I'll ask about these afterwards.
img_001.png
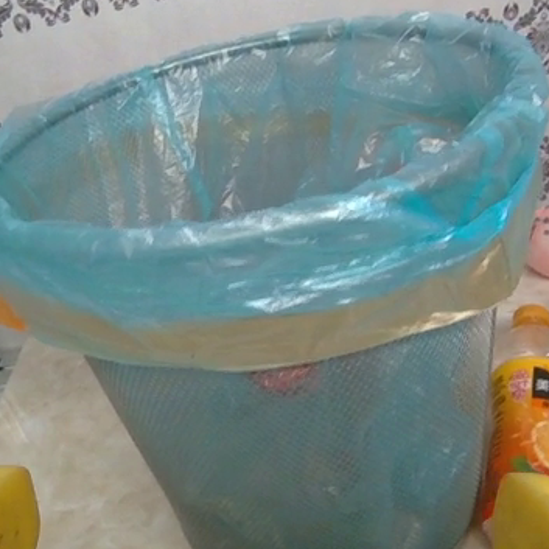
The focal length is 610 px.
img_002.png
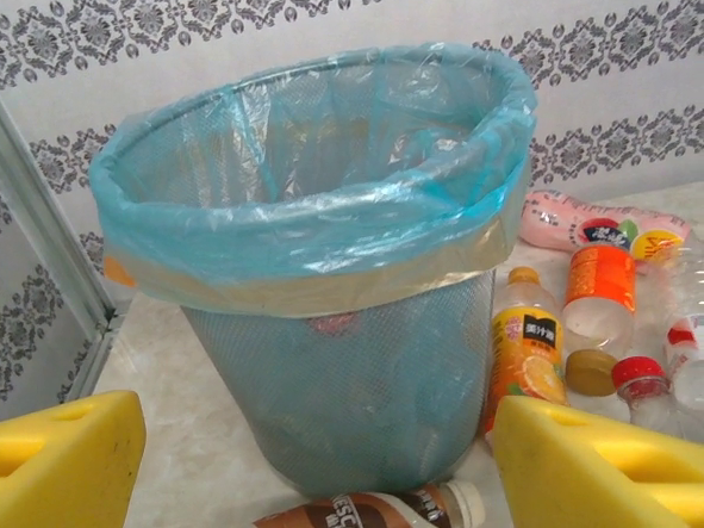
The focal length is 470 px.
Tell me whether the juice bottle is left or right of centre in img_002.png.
Right
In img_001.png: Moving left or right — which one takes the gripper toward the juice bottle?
Right
